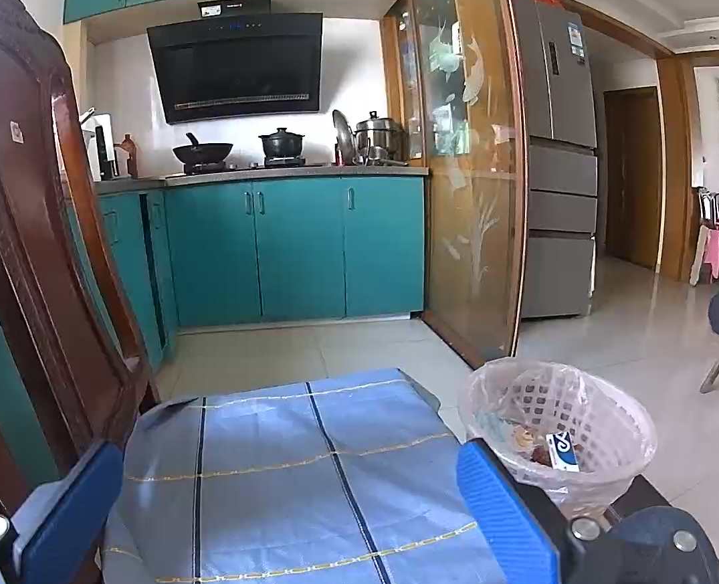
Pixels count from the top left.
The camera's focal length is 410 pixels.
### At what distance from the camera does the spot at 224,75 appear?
196 cm

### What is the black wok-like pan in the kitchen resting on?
the stove

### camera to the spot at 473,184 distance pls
160 cm

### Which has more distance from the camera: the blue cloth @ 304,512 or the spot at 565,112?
the spot at 565,112

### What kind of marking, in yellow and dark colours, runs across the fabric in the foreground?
stripes

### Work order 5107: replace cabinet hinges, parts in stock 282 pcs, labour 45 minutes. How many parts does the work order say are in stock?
282 pcs

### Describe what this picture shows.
A gripper with blue fingers is in front of a chair covered in blue fabric, beside a lined waste basket, with a kitchen of teal cabinets and a grey fridge behind.

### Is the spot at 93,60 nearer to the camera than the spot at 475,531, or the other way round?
the spot at 475,531

